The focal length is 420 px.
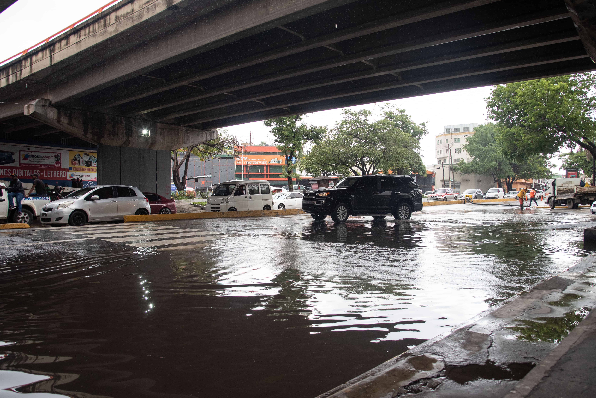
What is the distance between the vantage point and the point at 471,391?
2.27 metres

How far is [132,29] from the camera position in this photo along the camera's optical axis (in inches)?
537

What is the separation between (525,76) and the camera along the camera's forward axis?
15.3 meters

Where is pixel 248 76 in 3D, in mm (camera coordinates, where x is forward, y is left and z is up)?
(16342, 1940, 4790)

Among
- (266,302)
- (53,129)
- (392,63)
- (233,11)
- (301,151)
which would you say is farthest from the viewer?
(301,151)

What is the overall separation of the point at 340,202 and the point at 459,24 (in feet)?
23.3

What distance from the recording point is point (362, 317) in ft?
13.5

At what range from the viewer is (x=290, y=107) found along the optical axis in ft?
73.5

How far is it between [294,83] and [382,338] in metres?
15.1

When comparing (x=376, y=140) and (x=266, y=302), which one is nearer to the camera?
(x=266, y=302)

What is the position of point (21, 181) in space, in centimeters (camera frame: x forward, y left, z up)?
(2537, 1676, 109)

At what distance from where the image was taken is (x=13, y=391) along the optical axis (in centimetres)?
261

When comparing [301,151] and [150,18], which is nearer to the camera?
[150,18]

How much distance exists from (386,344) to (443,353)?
0.63 meters

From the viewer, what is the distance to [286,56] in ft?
49.5

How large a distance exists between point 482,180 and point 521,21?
73664 millimetres

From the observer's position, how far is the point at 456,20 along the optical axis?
37.3ft

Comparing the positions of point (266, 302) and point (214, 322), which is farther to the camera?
point (266, 302)

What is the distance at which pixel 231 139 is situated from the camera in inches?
1412

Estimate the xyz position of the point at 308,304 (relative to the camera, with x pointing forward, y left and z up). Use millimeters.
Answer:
(4570, -118, -1156)

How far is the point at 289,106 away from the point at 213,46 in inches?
323

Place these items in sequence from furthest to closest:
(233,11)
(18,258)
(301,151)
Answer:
(301,151)
(233,11)
(18,258)

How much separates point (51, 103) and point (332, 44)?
14046mm
